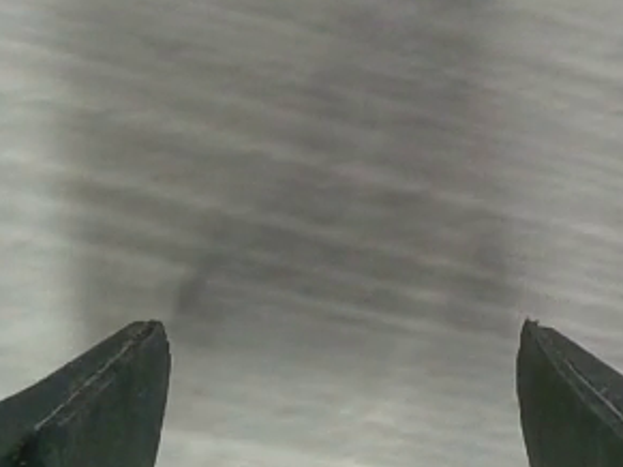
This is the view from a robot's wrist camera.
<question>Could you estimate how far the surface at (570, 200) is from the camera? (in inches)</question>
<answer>6.2 in.</answer>
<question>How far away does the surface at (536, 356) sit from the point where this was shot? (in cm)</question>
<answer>13.3 cm.</answer>
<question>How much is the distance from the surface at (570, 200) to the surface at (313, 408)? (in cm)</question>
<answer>6.4 cm.</answer>
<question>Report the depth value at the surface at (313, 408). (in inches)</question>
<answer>6.5 in.</answer>
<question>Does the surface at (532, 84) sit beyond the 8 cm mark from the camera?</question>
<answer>Yes.</answer>
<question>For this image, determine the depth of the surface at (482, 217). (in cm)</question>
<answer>15.7 cm.</answer>
